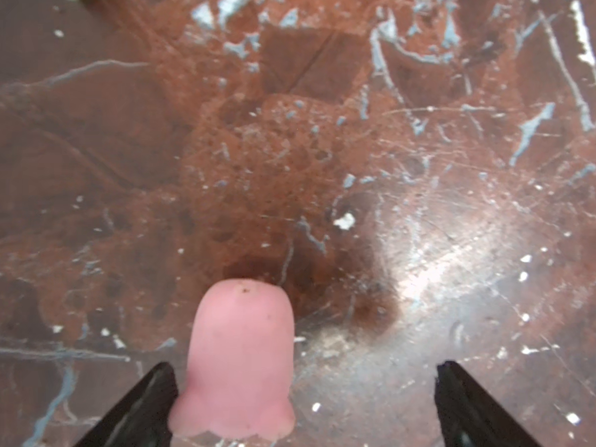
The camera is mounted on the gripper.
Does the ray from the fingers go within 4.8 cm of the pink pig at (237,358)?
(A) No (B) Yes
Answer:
(B) Yes
